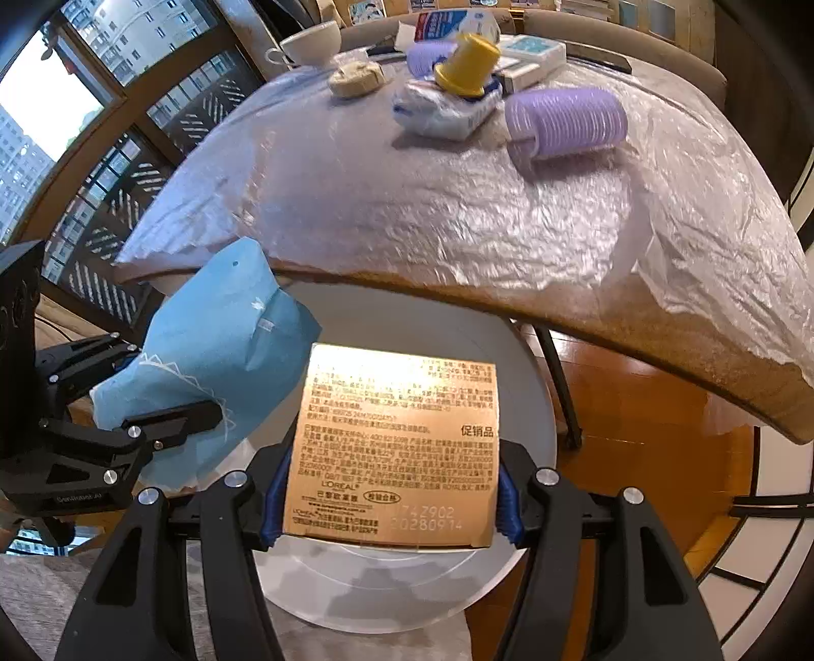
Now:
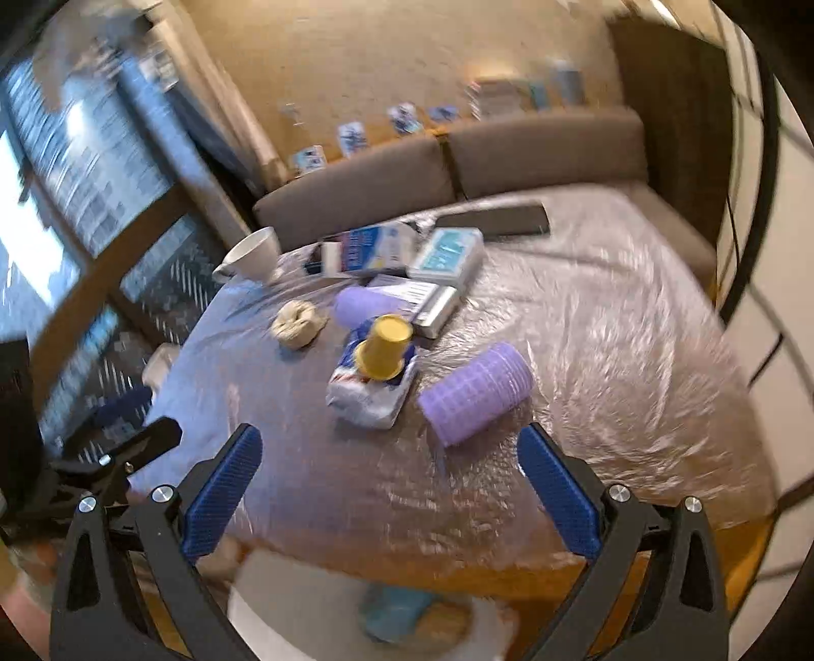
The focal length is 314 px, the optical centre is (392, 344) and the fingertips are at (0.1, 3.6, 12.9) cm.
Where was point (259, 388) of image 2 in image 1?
[302, 127]
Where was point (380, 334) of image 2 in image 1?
[470, 44]
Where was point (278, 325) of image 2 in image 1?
[335, 76]
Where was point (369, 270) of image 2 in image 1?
[449, 39]
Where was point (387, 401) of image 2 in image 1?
[465, 110]
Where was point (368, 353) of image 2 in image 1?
[451, 62]
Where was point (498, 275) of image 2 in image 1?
[581, 77]
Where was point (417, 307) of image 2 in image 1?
[500, 67]
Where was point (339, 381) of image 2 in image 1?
[410, 88]
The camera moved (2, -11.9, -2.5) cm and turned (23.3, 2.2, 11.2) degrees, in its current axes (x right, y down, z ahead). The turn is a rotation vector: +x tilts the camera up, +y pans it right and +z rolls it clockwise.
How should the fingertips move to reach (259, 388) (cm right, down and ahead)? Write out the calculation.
In image 1: (302, 127)
Lens distortion: too large to triangulate
Depth by eye ~ 30.6 cm
Right of the camera ~ -13.9 cm
Down from the camera ~ 4.7 cm
Offset = (right, down, depth) - fingertips = (-13.9, 4.7, 30.6) - (0.1, 3.6, 12.9) = (-14.0, 1.1, 17.7) cm
Would the fingertips close on that exact spot? no
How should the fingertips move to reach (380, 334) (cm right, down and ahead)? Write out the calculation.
In image 1: (470, 44)
Lens distortion: too large to triangulate
Depth by eye ~ 20.9 cm
Right of the camera = (x - centre x) * depth / focal length = (380 - 392) * 20.9 / 314 = -0.8 cm
Down from the camera = (y - centre y) * depth / focal length = (334 - 344) * 20.9 / 314 = -0.7 cm
Offset = (right, down, depth) - fingertips = (-0.8, -0.7, 20.9) - (0.1, 3.6, 12.9) = (-0.9, -4.3, 8.0) cm
Would the fingertips close on that exact spot? no
